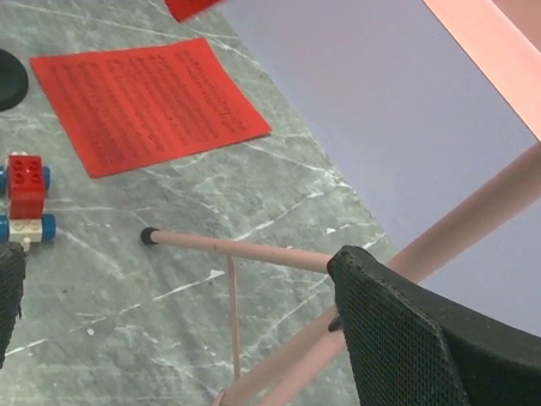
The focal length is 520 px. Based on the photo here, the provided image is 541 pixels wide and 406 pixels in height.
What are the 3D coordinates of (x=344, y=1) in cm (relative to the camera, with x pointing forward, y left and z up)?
(75.2, -10.2, 28.6)

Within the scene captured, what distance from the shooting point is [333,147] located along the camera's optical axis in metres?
0.82

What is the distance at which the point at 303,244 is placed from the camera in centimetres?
69.3

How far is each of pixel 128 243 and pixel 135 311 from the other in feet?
0.27

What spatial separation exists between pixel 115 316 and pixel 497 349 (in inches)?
19.21

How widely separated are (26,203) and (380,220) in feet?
1.64

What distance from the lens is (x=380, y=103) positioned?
0.75m

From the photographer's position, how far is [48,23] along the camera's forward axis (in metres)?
0.72

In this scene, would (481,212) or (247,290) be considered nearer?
(481,212)

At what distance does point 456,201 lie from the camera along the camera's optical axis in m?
0.70

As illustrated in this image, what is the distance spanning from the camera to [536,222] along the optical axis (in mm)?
637

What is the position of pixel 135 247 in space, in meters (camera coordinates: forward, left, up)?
(0.575, 0.153, -0.050)

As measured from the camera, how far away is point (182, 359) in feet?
1.73

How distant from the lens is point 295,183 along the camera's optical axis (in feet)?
2.47

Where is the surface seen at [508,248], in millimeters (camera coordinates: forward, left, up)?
(666, -280, -54)

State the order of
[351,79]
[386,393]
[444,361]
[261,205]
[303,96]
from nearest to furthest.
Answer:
1. [444,361]
2. [386,393]
3. [261,205]
4. [351,79]
5. [303,96]

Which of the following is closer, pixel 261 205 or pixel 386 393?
pixel 386 393

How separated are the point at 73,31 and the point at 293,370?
62.4cm

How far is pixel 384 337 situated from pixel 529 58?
130mm

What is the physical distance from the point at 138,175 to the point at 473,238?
1.495 ft

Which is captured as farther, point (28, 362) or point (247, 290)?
point (247, 290)

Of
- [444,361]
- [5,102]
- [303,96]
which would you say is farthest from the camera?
[303,96]

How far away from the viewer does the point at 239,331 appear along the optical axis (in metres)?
0.58
